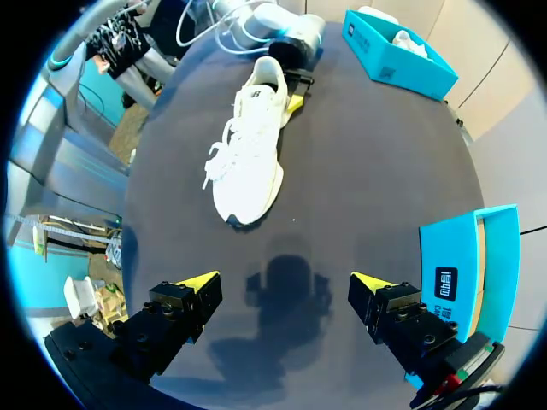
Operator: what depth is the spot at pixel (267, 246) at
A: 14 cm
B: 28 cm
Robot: B
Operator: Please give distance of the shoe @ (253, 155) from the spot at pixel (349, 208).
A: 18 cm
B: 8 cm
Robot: A
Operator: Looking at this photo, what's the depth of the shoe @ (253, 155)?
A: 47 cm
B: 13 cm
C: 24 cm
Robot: C
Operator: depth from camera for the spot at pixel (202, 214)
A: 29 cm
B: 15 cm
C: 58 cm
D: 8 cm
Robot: A
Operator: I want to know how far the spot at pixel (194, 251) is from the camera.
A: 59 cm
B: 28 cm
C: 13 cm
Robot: B
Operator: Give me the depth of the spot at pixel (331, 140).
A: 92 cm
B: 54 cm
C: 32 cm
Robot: C
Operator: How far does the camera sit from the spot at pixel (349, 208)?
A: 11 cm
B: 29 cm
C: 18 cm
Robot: B
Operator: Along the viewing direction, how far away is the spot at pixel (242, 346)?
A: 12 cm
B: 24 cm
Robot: B
